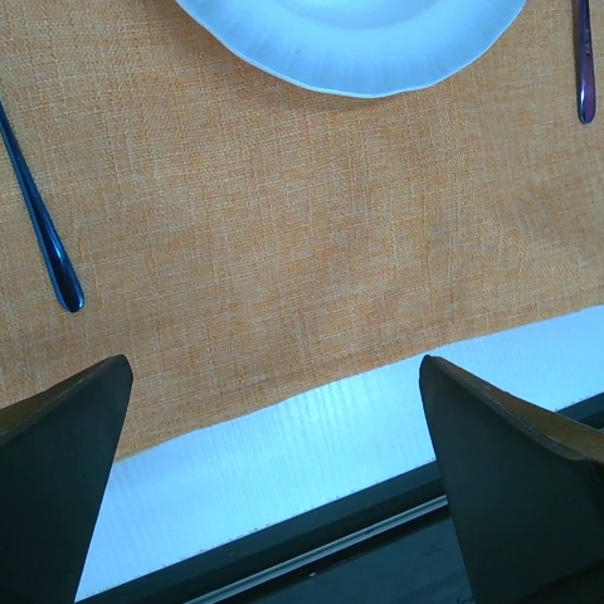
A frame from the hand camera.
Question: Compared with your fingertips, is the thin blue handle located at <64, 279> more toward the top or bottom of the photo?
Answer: Top

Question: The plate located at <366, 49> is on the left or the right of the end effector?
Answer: Right

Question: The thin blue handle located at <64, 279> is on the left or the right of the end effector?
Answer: Left

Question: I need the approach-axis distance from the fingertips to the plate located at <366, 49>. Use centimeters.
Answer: 14.9 centimeters

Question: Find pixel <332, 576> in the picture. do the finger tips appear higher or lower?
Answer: Higher

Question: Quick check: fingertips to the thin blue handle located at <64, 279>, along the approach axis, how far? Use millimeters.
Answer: 74 millimeters

